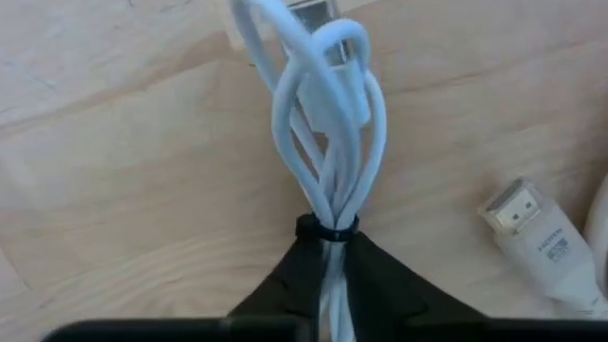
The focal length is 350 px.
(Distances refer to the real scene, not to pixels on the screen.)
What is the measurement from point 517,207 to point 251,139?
0.071m

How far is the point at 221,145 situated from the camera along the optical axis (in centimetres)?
8.6

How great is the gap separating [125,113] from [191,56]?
0.072 ft

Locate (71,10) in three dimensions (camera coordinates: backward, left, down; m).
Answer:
(-0.076, 0.052, -0.036)

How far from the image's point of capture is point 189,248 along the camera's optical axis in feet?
0.312

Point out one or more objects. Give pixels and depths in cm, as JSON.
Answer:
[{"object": "wooden table", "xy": [92, 181], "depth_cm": 8.9}]

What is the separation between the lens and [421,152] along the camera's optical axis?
0.285ft

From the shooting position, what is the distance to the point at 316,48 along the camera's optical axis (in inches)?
2.78

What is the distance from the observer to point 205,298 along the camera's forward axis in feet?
0.330

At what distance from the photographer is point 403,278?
7.3cm

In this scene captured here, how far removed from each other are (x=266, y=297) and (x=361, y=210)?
4.0 centimetres

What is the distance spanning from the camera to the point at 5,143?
0.086 m

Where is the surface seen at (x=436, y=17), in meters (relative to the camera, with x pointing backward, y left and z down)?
(-0.077, -0.029, -0.034)

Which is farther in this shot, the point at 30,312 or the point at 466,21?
the point at 30,312

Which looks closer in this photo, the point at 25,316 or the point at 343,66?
the point at 343,66

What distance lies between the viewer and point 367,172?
0.082m

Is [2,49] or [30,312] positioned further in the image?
[30,312]

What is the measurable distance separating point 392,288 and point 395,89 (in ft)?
0.147
